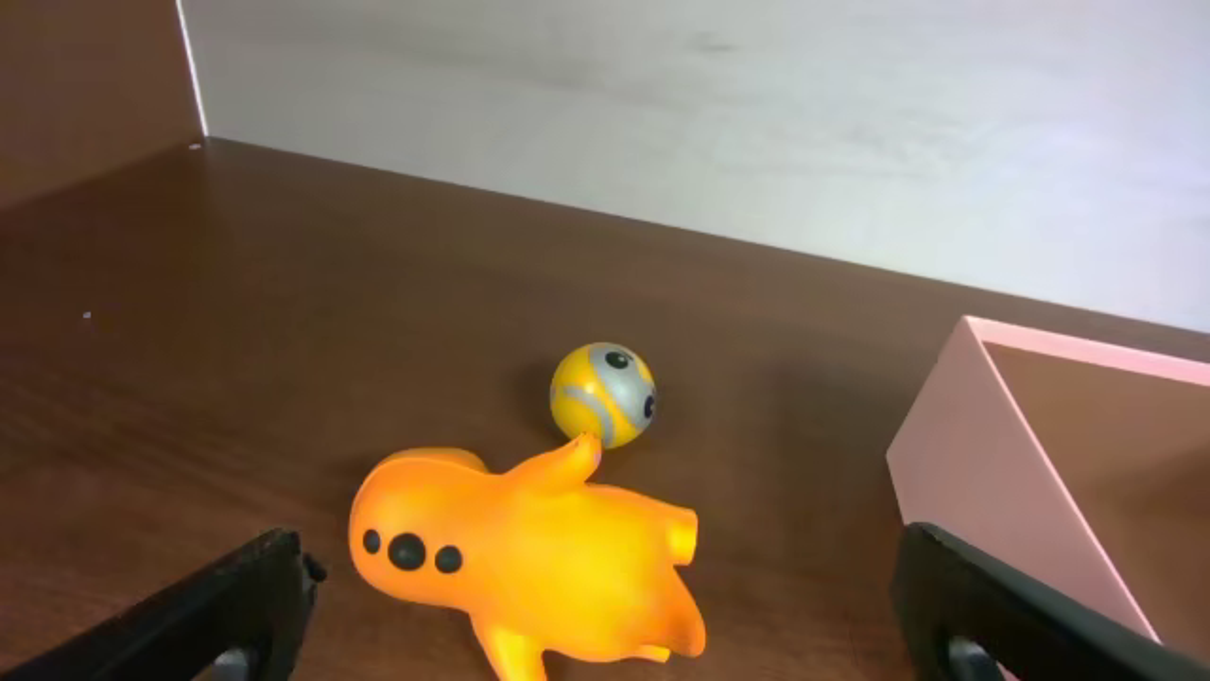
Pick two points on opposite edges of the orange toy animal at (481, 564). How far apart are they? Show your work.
Actual size ≈ 12.4 cm
Edge pixels: (362, 574), (695, 547)
Apparent size = √((695 - 362)² + (574 - 547)²) = 334 px
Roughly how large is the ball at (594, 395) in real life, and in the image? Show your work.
Actual size ≈ 5.4 cm
Edge pixels: (551, 395), (655, 395)
Apparent size = 655 - 551 = 104 px
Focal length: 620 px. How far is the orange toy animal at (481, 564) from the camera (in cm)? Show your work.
Depth = focal length × actual size / apparent size = 620 × 12.4 / 334 = 23.0 cm
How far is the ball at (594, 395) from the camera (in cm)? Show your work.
Depth = focal length × actual size / apparent size = 620 × 5.4 / 104 = 32.2 cm
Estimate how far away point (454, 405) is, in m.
0.357
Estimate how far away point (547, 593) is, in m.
0.213
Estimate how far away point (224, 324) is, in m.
0.392
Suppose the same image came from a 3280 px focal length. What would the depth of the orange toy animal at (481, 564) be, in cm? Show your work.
Depth = focal length × actual size / apparent size = 3280 × 12.4 / 334 = 121.8 cm
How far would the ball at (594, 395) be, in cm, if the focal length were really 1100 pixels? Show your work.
Depth = focal length × actual size / apparent size = 1100 × 5.4 / 104 = 57.1 cm
